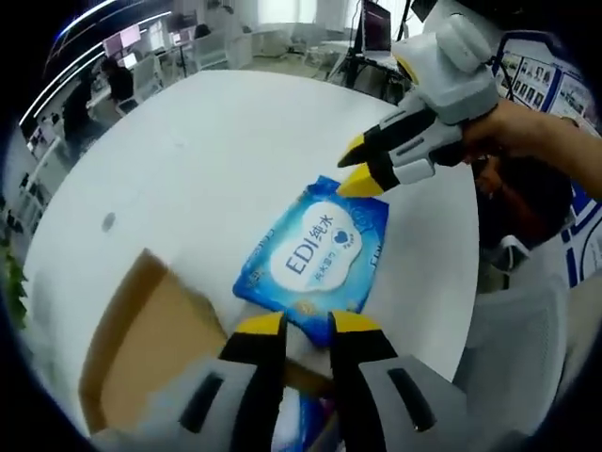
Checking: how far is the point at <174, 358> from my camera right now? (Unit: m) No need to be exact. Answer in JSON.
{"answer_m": 0.14}
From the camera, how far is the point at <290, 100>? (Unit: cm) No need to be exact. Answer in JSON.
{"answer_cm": 44}
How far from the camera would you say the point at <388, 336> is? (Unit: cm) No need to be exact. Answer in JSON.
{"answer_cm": 18}
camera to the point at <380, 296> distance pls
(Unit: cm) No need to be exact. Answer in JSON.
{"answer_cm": 21}
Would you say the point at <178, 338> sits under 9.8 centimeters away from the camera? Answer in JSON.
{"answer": false}
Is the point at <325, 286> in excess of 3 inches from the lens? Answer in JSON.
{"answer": true}
